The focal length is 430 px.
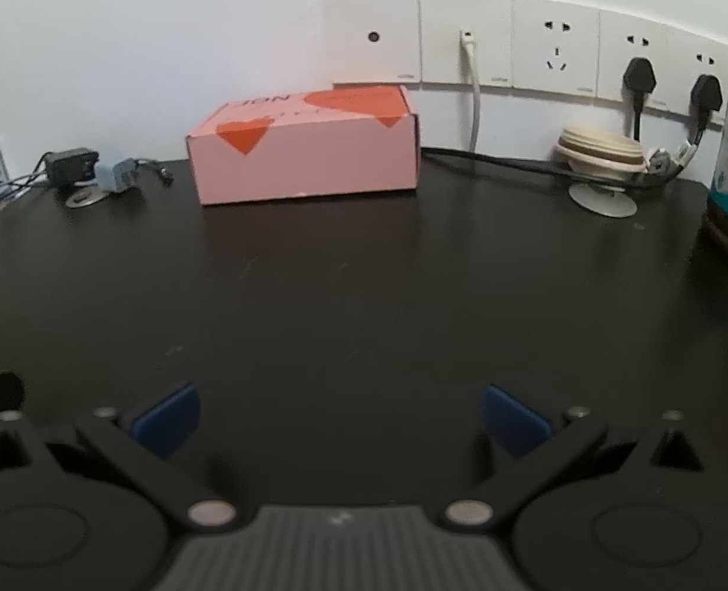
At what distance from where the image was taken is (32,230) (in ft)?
1.09

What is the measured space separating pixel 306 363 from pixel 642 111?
402 mm

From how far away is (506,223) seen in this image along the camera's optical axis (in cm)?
28.9

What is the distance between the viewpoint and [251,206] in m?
0.33

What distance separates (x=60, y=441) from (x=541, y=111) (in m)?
0.43

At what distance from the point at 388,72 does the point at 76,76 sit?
1.297 feet

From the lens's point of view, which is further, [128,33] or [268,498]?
[128,33]

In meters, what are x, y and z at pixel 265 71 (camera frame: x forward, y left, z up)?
(0.394, 0.098, 0.228)

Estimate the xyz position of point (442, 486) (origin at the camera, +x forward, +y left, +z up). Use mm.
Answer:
(141, -28, -67)

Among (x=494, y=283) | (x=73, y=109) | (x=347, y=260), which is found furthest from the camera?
(x=73, y=109)

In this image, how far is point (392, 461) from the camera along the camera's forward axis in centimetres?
15.0

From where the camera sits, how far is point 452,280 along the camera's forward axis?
24.0 cm

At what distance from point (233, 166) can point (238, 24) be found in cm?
18.6

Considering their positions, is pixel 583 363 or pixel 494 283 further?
pixel 494 283

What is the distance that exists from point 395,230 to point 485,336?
0.366 feet

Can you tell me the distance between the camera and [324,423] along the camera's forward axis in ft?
0.55

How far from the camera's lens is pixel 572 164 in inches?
13.75

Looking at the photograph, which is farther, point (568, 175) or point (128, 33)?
point (128, 33)

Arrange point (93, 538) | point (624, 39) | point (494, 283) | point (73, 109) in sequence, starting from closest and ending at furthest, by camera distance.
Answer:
point (93, 538) → point (494, 283) → point (624, 39) → point (73, 109)

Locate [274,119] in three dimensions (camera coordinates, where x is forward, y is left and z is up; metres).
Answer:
(0.305, 0.066, 0.133)

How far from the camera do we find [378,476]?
146 millimetres

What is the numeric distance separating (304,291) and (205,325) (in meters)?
0.06

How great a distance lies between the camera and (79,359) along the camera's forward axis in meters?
0.20
